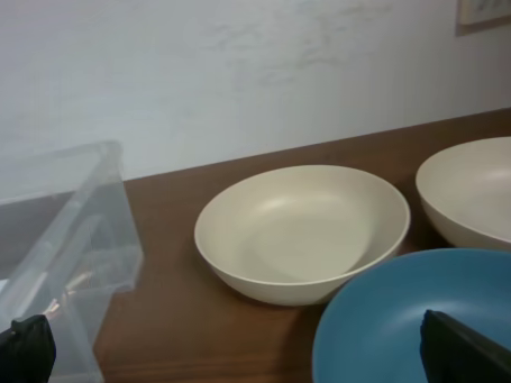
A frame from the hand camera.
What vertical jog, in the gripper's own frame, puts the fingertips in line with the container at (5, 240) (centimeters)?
15.5 cm down
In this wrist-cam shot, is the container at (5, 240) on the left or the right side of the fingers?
left
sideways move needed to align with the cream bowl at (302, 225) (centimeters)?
8.3 cm to the right
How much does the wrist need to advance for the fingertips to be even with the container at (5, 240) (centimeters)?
30.4 cm
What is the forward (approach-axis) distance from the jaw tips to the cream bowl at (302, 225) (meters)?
0.295 m
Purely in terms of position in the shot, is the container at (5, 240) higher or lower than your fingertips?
higher
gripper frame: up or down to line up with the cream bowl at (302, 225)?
down
